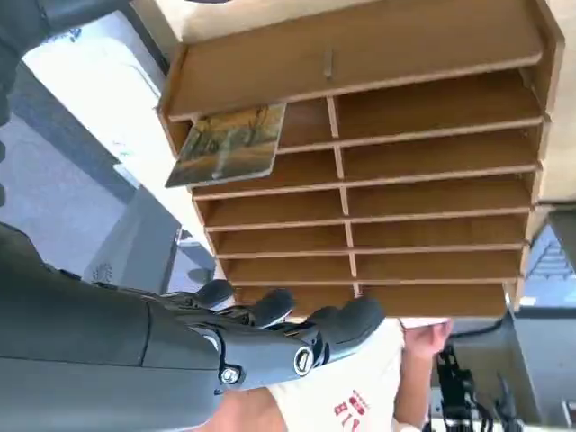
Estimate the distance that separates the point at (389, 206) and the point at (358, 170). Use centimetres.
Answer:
My estimate is 3 centimetres.
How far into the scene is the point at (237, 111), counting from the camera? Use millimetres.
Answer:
219 millimetres, roughly.
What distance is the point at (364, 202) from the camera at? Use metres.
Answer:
Close to 0.25 metres.
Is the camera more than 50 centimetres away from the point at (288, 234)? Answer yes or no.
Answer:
No.
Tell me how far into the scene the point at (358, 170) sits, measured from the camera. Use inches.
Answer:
Approximately 9 inches.
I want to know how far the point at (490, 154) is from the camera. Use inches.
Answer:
Close to 9 inches.
